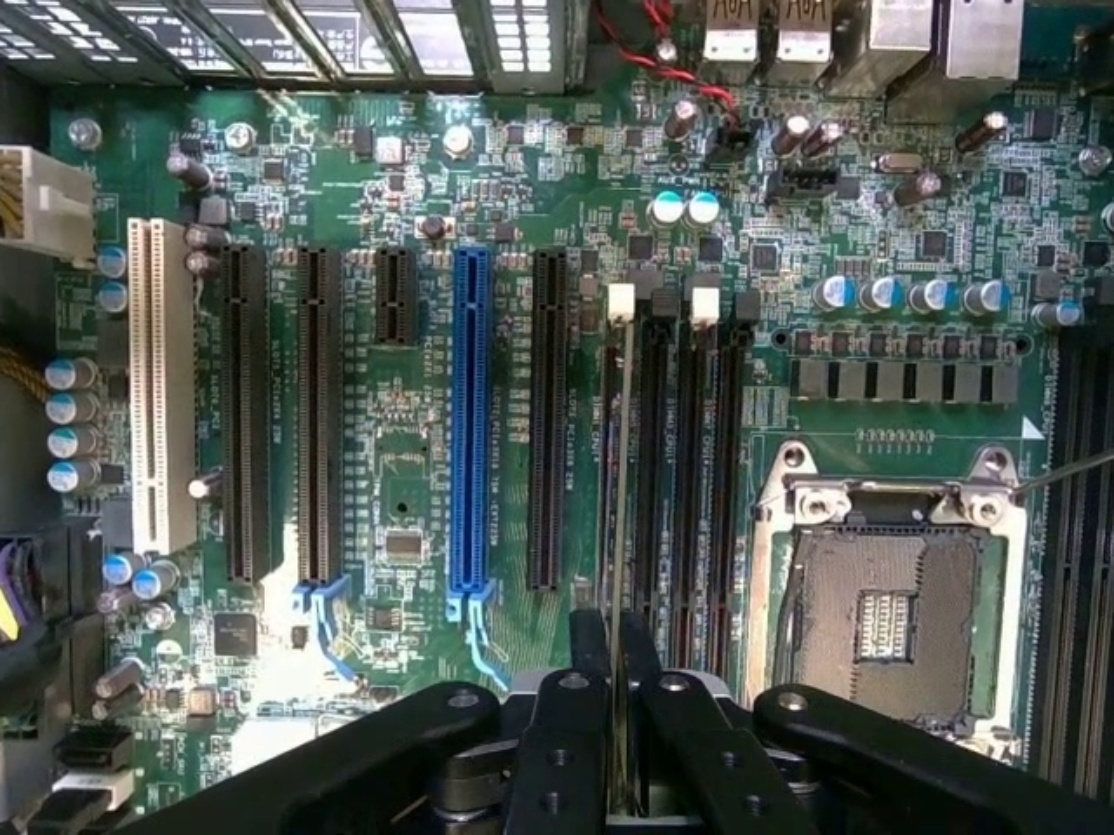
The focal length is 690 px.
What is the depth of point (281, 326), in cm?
18.6
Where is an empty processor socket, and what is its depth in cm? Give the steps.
Position in the image: (892, 611)
Opposite edges: (748, 578), (1020, 588)
Span in the image = √((1020 - 748)² + (588 - 578)²) = 272 px
True span ≈ 7.7 cm
Depth = focal length × true span / span in the image = 690 × 7.7 / 272 = 19.5 cm
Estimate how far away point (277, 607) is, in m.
0.19
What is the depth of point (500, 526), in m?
0.19
